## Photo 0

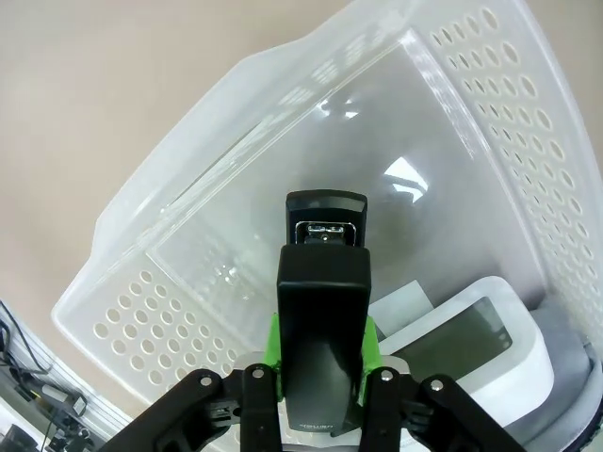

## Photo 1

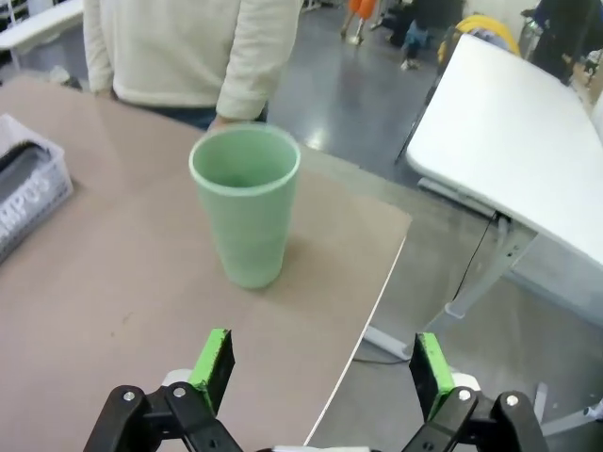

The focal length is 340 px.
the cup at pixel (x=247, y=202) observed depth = 24 cm.
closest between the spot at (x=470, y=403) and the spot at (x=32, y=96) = The spot at (x=470, y=403).
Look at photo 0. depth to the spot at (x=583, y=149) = 8 cm.
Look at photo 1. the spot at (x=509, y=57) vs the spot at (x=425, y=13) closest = The spot at (x=509, y=57).
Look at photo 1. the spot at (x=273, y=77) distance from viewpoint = 52 cm.
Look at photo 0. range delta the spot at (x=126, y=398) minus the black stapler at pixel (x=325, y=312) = 17 cm.
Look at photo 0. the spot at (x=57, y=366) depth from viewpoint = 50 cm.
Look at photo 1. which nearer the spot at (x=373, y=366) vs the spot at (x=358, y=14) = The spot at (x=373, y=366).
